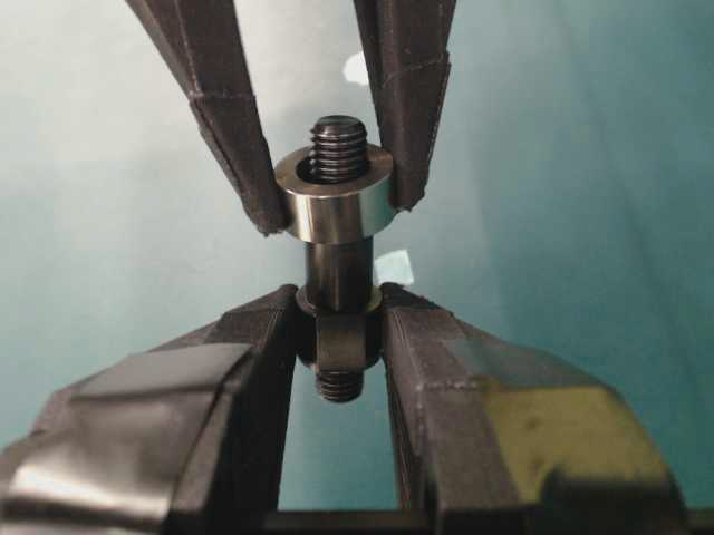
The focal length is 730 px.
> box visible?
nope
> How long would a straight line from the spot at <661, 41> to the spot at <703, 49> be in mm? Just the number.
14
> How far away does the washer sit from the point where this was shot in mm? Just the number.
129
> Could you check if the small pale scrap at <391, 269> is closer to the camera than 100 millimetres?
nope
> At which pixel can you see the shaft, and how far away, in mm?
<337, 269>, 144 millimetres
